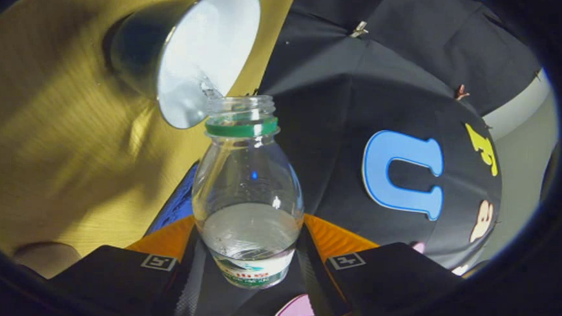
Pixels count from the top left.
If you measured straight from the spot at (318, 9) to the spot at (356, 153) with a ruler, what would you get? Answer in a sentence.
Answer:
The distance separating the spot at (318, 9) and the spot at (356, 153) is roughly 22.3 inches.
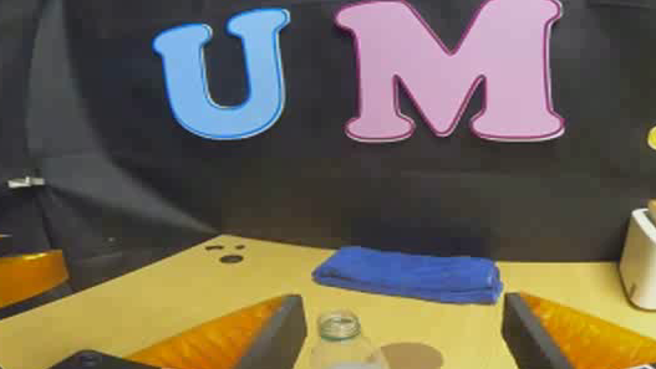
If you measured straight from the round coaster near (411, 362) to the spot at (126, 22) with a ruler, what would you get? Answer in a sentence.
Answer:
The distance separating the round coaster near (411, 362) and the spot at (126, 22) is roughly 36.1 inches.
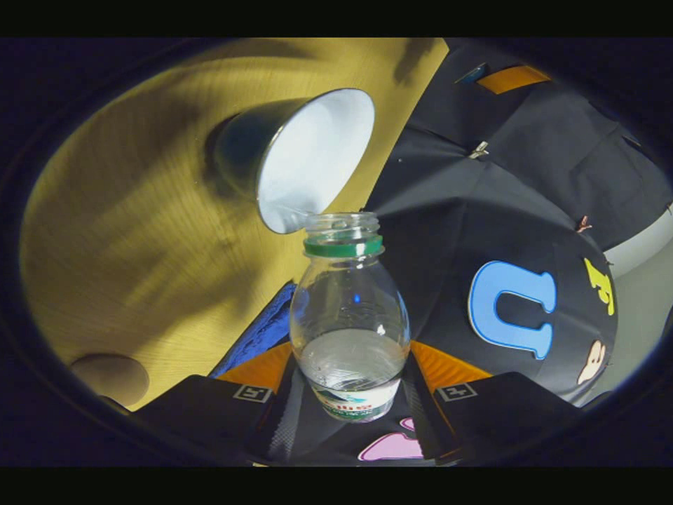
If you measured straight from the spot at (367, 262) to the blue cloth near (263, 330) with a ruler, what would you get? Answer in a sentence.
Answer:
The distance separating the spot at (367, 262) and the blue cloth near (263, 330) is roughly 10.3 inches.
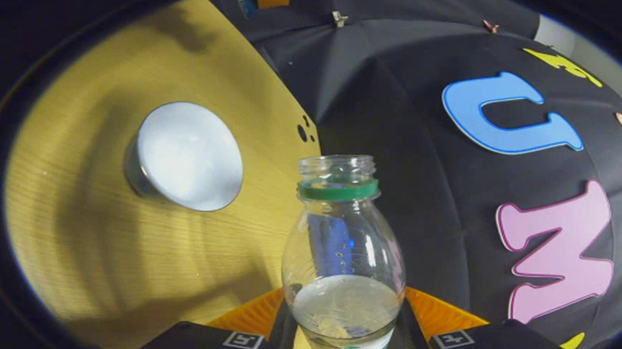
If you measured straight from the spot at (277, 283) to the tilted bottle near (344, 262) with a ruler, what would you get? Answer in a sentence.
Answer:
The distance separating the spot at (277, 283) and the tilted bottle near (344, 262) is roughly 6.1 inches.
